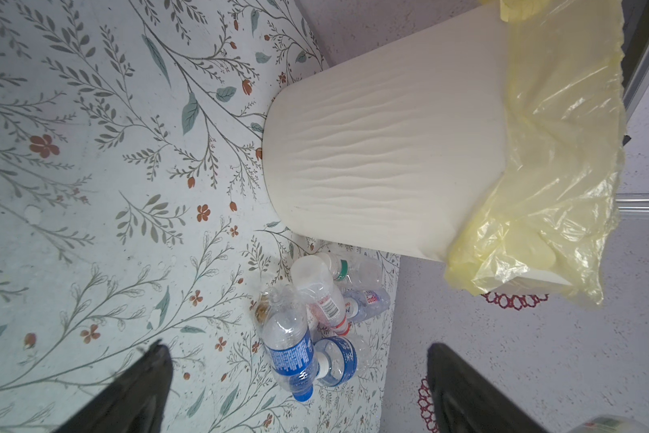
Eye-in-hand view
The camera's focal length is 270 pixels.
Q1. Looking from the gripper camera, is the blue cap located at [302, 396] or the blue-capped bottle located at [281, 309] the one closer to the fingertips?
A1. The blue-capped bottle

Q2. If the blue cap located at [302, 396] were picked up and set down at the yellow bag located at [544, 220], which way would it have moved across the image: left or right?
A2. Right

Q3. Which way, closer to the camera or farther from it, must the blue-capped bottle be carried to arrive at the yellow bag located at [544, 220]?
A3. Closer

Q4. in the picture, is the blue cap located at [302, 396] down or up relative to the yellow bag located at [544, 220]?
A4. Down

